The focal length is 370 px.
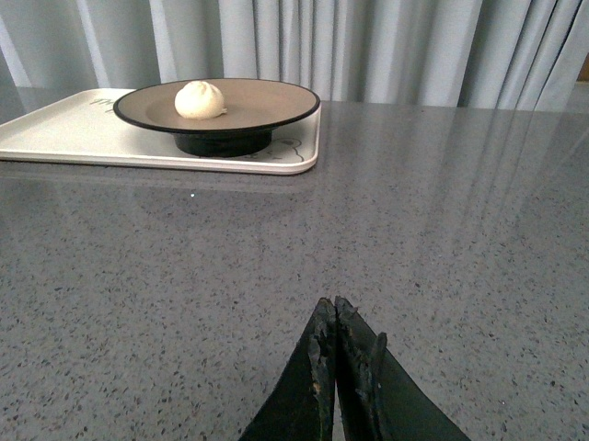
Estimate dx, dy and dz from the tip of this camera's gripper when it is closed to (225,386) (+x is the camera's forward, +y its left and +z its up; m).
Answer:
(0.072, 0.040, -0.054)

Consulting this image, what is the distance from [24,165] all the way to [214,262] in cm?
27.9

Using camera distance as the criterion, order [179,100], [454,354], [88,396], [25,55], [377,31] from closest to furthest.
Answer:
[88,396], [454,354], [179,100], [377,31], [25,55]

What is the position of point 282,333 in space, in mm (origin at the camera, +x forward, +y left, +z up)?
(200, 7, -59)

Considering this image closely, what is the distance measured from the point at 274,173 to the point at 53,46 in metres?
0.568

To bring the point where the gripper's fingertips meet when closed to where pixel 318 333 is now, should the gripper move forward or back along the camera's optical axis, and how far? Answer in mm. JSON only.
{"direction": "back", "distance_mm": 18}

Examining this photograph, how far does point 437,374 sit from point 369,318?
0.046 metres

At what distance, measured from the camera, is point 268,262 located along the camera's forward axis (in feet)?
0.827

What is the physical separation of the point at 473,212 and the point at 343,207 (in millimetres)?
113

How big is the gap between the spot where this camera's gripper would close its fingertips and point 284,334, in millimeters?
107

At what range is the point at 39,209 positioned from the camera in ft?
1.013

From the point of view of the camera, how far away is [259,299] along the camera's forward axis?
8.74 inches

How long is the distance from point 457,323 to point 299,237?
12.4cm

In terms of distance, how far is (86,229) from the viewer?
0.930ft

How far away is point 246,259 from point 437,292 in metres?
0.127

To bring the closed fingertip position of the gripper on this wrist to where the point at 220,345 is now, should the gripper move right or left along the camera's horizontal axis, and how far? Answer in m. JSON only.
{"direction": "left", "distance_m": 0.047}

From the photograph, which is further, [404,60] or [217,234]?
[404,60]

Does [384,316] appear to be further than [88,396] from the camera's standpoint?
Yes

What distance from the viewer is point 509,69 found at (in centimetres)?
58.2

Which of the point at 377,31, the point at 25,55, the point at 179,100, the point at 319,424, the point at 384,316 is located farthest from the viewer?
the point at 25,55

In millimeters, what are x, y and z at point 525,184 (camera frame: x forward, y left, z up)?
(368, -233, 41)

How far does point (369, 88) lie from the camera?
2.076 feet

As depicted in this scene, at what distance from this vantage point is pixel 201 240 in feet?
0.894

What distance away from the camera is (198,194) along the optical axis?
0.332 meters

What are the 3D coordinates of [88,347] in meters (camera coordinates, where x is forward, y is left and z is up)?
(0.189, 0.107, -0.064)

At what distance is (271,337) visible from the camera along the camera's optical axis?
19.7 centimetres

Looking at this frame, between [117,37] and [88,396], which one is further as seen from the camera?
[117,37]
